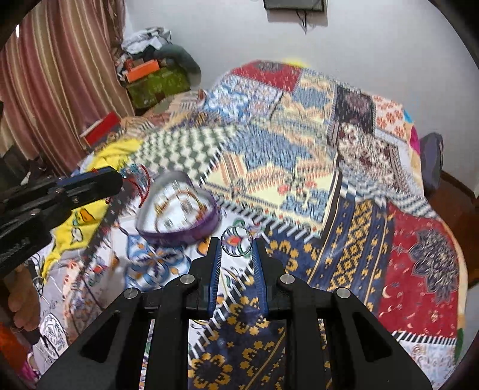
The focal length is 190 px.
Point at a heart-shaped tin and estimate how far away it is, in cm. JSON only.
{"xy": [180, 234], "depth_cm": 18.9}
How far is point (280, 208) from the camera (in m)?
0.20
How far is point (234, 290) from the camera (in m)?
0.17
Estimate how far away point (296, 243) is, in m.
0.18
